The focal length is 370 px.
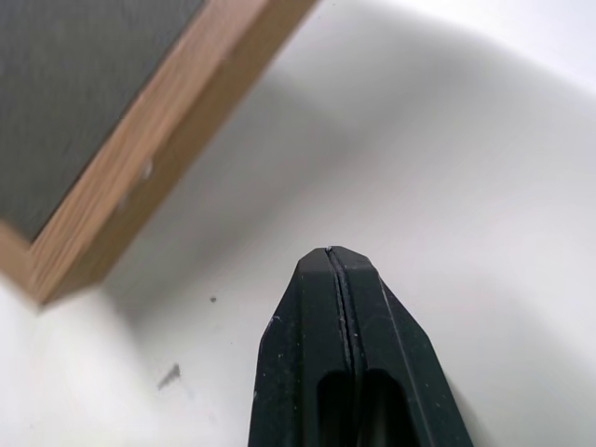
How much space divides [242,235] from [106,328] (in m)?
0.056

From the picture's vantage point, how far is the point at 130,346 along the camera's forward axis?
0.123 m

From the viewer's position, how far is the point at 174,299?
126mm

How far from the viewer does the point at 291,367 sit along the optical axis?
0.060 metres

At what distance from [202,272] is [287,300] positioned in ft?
0.205

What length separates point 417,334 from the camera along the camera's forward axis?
0.211 feet

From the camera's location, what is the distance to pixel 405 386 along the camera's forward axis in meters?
0.056

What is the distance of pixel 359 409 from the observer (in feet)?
0.198

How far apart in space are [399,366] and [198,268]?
3.38 inches

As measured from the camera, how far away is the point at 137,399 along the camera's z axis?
117mm

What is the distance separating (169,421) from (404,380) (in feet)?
0.286

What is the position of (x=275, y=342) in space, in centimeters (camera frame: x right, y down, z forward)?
(-0.3, 2.1, 6.4)

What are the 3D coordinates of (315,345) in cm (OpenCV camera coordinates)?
(0.4, 2.1, 6.1)

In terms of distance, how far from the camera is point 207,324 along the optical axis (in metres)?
0.123

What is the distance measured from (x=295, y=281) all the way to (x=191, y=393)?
0.217 feet

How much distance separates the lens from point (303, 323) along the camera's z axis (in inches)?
2.54

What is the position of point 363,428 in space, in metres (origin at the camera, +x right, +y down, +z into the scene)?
(0.012, 0.035, 0.061)
